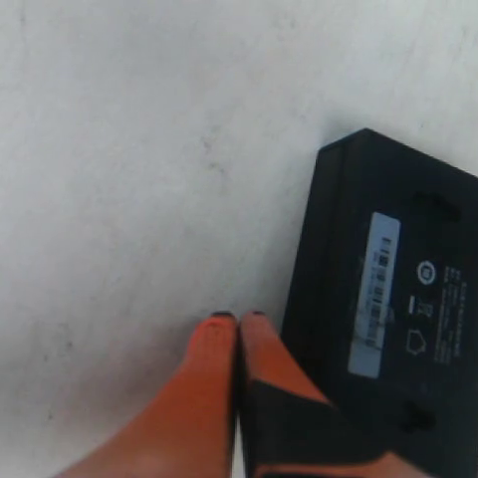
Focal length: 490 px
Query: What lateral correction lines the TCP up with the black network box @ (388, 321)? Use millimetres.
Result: 36 mm to the right
